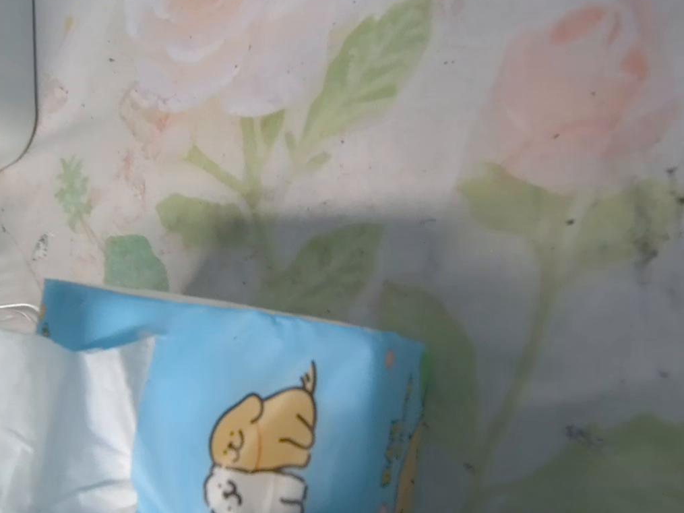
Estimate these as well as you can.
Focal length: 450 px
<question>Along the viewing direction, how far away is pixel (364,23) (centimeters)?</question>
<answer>16.8</answer>
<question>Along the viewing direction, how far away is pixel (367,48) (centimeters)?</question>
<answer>16.5</answer>
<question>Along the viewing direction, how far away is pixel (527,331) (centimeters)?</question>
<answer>12.7</answer>
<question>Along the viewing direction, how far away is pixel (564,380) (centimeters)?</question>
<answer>12.1</answer>
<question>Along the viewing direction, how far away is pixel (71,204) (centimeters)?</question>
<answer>20.6</answer>
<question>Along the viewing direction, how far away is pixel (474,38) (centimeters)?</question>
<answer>15.2</answer>
